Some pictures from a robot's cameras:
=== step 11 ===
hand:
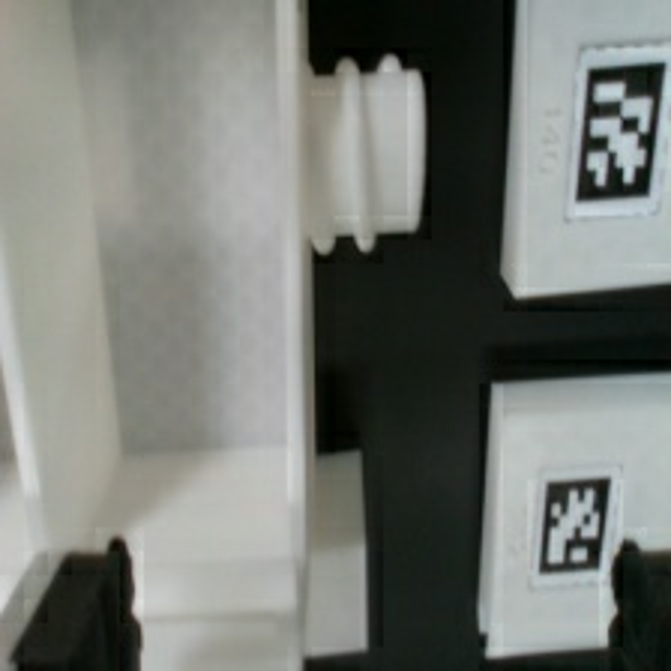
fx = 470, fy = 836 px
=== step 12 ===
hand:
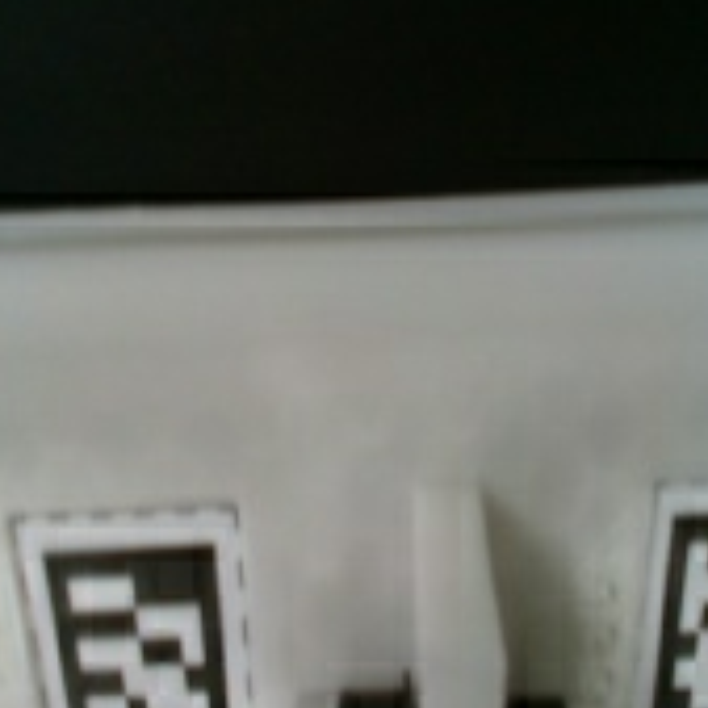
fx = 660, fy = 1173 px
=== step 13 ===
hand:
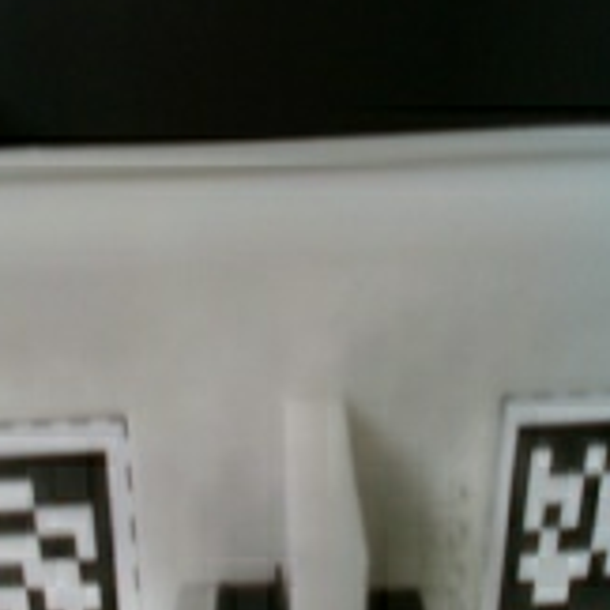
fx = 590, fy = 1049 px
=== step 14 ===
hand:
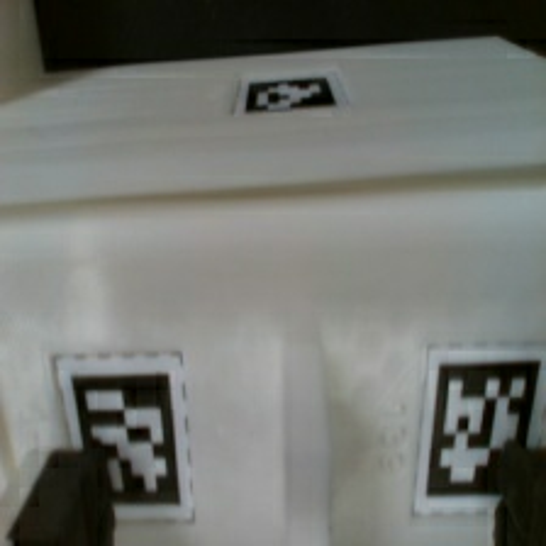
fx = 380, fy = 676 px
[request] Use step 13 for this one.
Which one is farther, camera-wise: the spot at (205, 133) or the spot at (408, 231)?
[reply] the spot at (205, 133)
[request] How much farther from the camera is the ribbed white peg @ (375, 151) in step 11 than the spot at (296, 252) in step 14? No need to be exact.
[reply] 25 mm
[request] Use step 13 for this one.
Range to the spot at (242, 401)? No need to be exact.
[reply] 103 mm
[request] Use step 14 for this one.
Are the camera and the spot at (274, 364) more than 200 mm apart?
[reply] no
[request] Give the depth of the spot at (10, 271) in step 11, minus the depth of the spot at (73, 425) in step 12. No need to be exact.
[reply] 32 mm
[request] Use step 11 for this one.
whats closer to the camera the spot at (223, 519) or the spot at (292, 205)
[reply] the spot at (292, 205)
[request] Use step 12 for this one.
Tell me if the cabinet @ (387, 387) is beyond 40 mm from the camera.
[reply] yes
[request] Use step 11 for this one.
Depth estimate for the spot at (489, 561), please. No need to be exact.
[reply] 155 mm
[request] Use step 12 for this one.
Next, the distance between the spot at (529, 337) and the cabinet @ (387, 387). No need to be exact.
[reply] 16 mm
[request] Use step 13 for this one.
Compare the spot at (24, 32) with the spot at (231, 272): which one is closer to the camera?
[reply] the spot at (231, 272)
